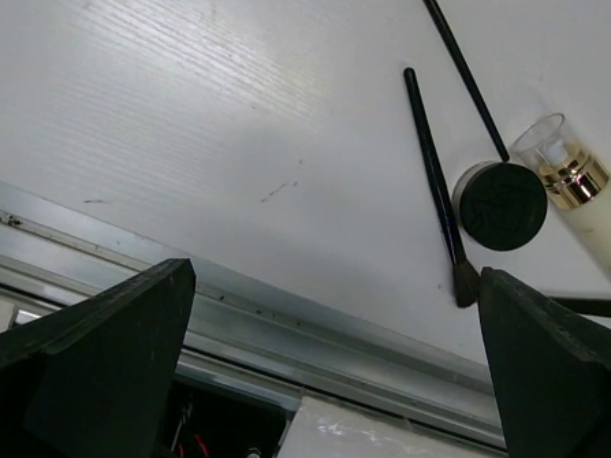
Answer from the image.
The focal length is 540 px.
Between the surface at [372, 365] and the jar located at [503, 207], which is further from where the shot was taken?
the surface at [372, 365]

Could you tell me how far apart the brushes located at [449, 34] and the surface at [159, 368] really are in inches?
12.2 in

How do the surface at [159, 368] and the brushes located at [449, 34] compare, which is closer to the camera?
the surface at [159, 368]

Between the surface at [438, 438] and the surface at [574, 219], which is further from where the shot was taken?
the surface at [438, 438]

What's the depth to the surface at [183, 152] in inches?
14.3 in

